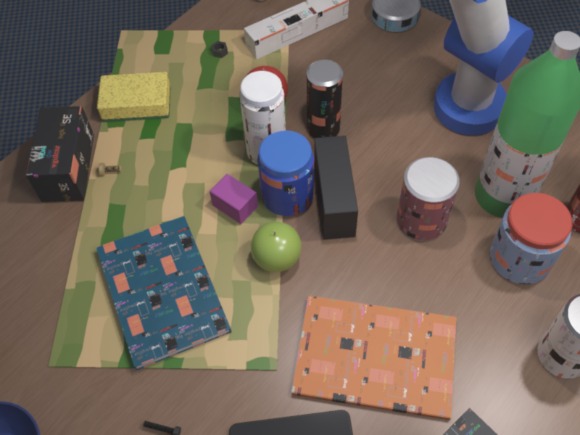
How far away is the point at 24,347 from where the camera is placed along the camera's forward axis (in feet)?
3.115

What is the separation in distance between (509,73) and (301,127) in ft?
1.078

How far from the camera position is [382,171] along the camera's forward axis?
1089 millimetres

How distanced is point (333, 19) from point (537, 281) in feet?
1.914

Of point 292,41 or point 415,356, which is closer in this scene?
point 415,356

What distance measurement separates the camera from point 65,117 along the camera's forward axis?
106.8 cm

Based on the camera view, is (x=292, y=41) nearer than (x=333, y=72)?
No

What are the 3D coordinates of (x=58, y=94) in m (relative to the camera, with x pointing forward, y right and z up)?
(2.115, -0.696, 0.369)

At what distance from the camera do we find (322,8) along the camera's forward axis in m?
1.221

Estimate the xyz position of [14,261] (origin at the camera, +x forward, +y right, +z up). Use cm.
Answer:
(102.1, -40.0, -6.4)

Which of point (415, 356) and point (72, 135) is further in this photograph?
point (72, 135)

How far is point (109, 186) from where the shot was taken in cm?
108.4

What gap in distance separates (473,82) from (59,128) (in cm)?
62.5

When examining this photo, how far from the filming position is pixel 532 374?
2.989 feet

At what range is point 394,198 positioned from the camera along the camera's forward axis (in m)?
1.062

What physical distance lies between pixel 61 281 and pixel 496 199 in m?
0.631

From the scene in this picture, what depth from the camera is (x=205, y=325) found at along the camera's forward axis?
94.3 cm
